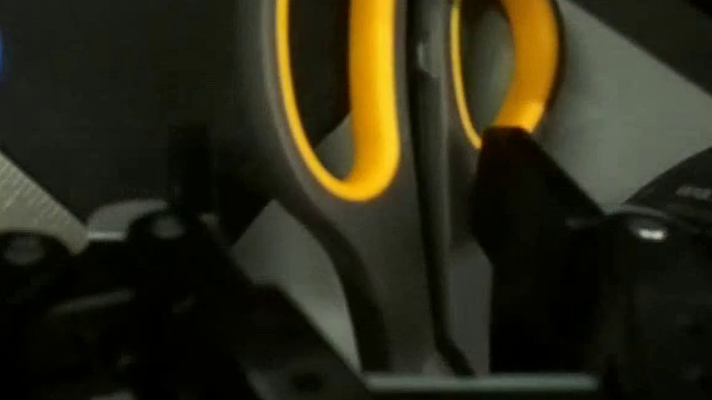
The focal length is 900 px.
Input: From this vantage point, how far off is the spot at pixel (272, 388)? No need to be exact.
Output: 3 in.
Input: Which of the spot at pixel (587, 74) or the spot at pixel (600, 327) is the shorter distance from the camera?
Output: The spot at pixel (600, 327).
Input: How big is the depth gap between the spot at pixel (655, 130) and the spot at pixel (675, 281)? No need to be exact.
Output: 4 in.
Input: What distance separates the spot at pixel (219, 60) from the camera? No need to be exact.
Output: 7 in.
